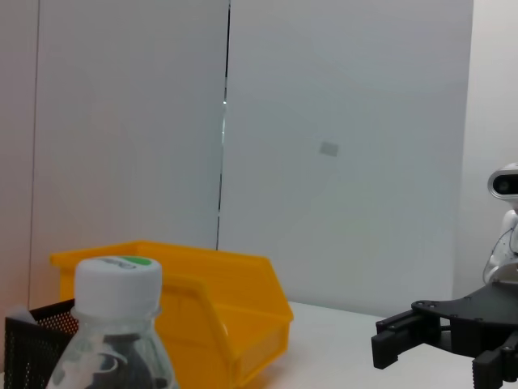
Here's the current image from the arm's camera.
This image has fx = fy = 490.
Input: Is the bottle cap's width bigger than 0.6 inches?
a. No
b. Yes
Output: b
